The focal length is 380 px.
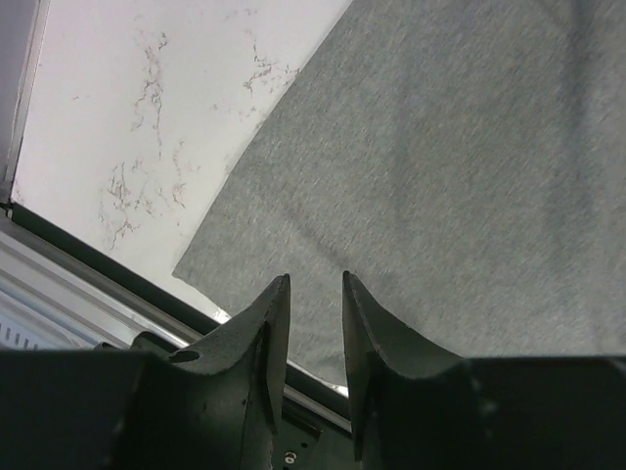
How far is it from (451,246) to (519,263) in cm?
5.1

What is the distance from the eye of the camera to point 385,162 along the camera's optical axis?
274 millimetres

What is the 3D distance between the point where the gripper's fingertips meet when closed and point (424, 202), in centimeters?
15.7

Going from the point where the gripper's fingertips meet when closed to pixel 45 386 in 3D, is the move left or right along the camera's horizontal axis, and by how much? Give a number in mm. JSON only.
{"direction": "left", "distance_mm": 22}

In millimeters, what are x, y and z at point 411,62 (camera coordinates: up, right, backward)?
(114, 61, -250)

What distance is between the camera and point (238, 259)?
0.32 m

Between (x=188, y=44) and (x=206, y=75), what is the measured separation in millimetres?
24

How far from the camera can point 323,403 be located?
364mm

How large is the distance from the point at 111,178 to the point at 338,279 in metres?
0.21

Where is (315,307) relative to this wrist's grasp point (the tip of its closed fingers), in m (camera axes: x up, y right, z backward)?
(-0.041, -0.001, -0.173)

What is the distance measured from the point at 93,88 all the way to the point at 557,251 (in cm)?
36.9

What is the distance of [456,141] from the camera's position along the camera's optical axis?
26.1 cm

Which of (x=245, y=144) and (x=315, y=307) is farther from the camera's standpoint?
(x=315, y=307)

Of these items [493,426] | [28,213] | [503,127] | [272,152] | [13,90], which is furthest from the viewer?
[28,213]

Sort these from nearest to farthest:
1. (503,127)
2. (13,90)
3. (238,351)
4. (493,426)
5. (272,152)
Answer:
(493,426), (238,351), (503,127), (272,152), (13,90)

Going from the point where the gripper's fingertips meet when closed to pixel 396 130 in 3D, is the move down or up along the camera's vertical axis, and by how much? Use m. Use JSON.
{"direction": "up", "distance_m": 0.092}

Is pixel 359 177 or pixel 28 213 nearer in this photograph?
pixel 359 177

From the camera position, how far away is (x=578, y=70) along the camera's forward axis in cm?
23.5

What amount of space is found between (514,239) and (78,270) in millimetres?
379

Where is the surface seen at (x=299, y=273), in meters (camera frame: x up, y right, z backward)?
(-0.030, -0.015, -0.315)

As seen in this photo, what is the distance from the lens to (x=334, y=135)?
0.901 ft

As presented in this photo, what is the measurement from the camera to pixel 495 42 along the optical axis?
0.781 ft

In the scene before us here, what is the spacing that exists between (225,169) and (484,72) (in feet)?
0.64

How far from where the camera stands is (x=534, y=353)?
30.0 cm

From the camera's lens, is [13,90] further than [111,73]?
Yes

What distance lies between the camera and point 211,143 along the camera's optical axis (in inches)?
11.54

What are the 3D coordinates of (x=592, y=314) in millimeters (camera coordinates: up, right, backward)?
(-58, 203, -282)
